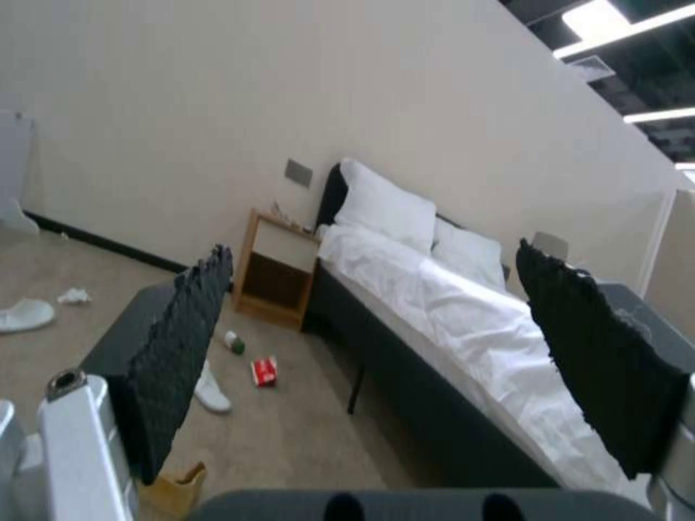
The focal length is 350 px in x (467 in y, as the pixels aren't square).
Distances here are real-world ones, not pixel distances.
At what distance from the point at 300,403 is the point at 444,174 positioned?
1861mm

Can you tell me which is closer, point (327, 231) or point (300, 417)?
point (300, 417)

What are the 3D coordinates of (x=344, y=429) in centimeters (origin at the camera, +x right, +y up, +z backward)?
(-1.4, -47.6, -133.9)

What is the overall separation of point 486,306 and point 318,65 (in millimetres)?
1740

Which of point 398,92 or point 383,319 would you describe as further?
point 398,92

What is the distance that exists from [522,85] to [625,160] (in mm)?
1460

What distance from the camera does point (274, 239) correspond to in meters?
1.994

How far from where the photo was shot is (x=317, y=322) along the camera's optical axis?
95.53 inches

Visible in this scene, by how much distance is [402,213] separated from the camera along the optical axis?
7.521 ft

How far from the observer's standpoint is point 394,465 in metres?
1.254

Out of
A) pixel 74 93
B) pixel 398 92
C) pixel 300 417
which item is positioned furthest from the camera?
pixel 398 92

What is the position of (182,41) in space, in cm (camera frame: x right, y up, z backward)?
(-91.9, 92.3, -195.6)

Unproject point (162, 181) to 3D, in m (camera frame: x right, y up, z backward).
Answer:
(-1.072, 0.349, -2.036)

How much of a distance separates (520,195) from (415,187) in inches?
40.70

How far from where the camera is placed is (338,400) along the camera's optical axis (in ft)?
5.013

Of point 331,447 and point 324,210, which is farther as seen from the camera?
point 324,210

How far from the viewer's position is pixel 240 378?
1.349 metres

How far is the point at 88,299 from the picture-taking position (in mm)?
1382

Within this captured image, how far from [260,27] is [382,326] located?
1558 mm

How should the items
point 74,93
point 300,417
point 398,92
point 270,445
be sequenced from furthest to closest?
point 398,92
point 74,93
point 300,417
point 270,445

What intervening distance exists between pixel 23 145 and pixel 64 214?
0.297 m

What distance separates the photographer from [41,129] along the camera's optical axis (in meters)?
1.800

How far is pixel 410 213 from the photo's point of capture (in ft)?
7.618
